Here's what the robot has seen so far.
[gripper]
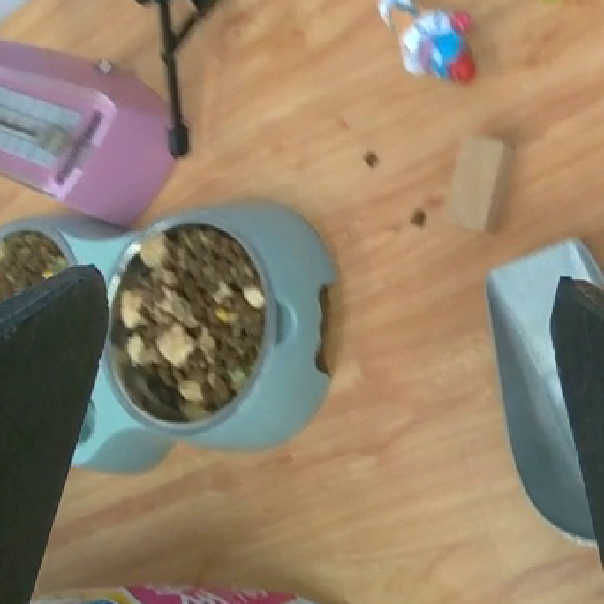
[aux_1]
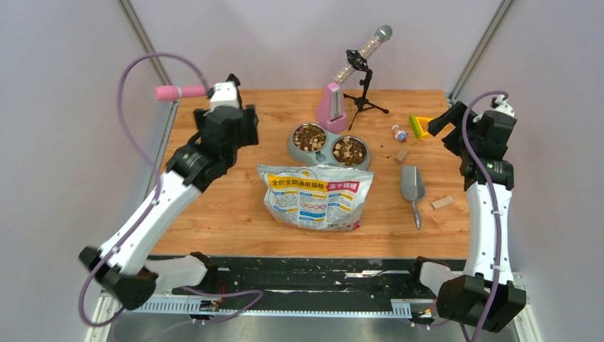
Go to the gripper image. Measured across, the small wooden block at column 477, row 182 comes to 3.1 cm.
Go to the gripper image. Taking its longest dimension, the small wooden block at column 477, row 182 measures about 5.1 cm.
